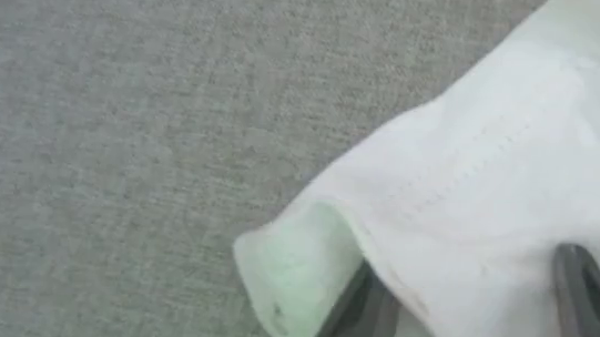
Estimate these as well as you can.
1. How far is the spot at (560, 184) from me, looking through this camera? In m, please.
Looks like 0.098 meters.
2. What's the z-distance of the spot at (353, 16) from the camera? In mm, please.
That's 123 millimeters.
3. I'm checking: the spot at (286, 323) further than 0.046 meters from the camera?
Yes.
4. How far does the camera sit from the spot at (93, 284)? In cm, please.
Approximately 11.9 centimeters.
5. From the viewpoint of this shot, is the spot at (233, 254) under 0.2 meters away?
Yes.
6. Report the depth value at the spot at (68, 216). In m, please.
Somewhere near 0.126 meters.
